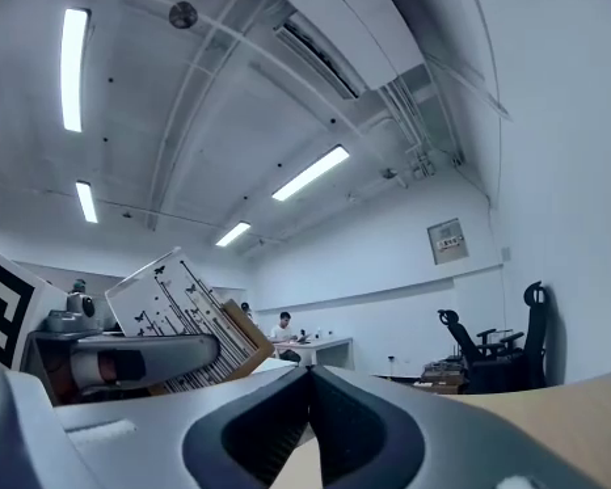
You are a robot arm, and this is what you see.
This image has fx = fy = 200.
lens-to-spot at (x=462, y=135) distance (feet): 6.1
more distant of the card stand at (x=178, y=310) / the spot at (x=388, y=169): spot at (x=388, y=169)
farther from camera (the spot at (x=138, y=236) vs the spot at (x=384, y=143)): spot at (x=138, y=236)
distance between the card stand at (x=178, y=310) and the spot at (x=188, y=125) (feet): 8.8
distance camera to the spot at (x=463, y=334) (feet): 4.5
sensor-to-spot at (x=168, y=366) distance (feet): 0.3
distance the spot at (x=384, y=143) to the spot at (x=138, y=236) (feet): 16.8
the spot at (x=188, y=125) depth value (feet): 6.6
